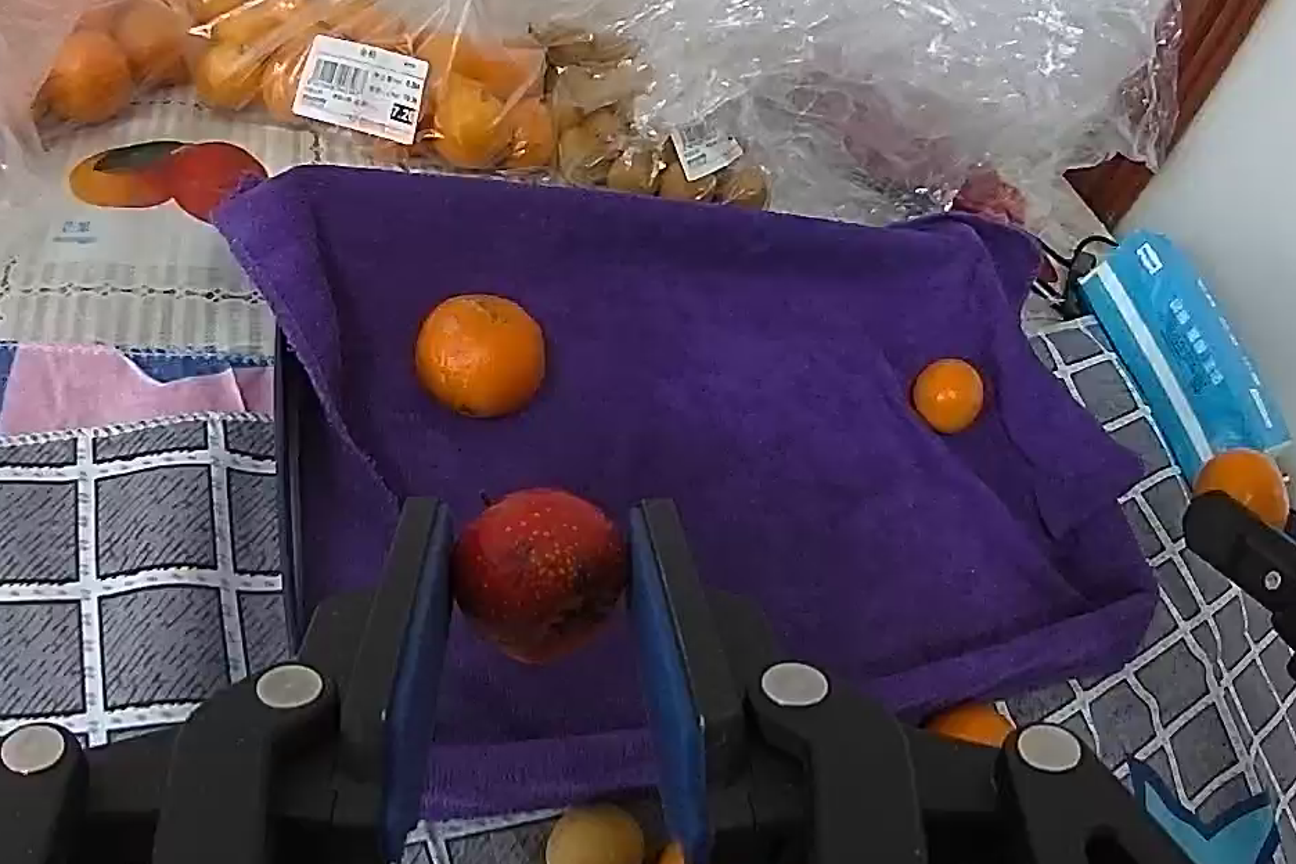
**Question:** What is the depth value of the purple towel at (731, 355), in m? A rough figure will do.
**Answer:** 0.34

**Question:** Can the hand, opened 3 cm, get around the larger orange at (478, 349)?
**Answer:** No.

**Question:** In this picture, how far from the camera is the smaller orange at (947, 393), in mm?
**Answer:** 327

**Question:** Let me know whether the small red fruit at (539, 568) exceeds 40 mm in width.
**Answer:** No.

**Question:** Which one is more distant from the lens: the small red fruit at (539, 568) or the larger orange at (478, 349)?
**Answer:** larger orange

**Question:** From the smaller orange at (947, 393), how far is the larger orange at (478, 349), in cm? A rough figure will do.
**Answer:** 20

